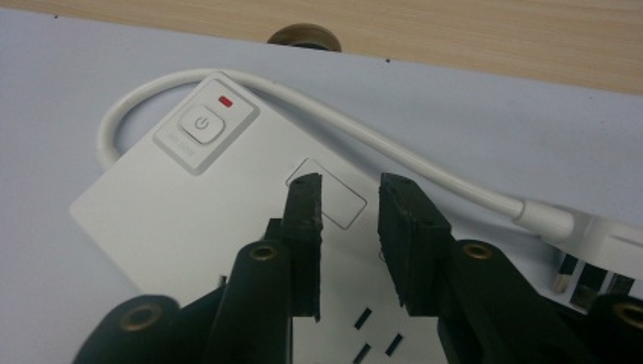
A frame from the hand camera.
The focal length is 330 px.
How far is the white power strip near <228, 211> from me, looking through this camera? 12.4 cm
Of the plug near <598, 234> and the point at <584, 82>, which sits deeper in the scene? the point at <584, 82>
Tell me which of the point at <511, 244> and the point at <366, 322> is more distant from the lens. the point at <511, 244>
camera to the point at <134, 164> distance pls 13.3 cm
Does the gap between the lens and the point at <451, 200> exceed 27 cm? no
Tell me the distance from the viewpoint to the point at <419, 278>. 7.4 cm
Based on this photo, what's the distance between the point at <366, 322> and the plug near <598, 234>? 8.1 cm
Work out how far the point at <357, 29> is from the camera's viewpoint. 21.4 cm
